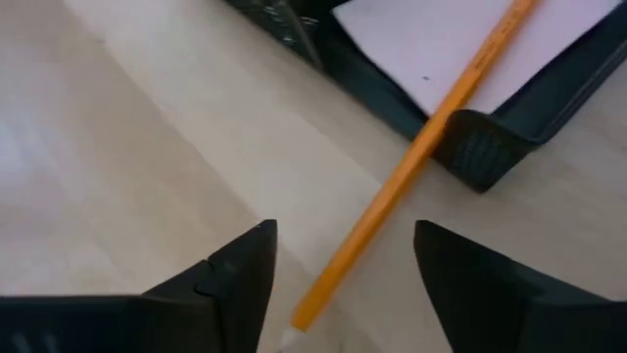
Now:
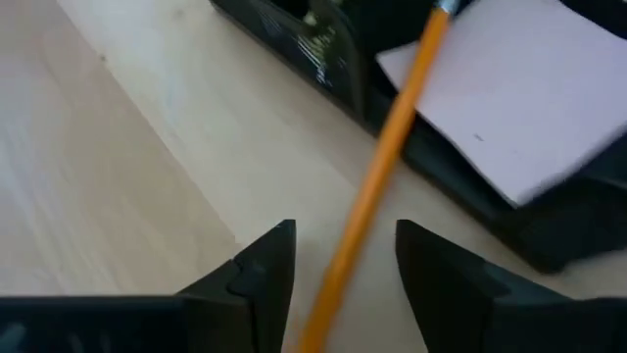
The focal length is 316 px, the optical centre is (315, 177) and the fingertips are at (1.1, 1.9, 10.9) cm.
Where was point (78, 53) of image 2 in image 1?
[79, 37]
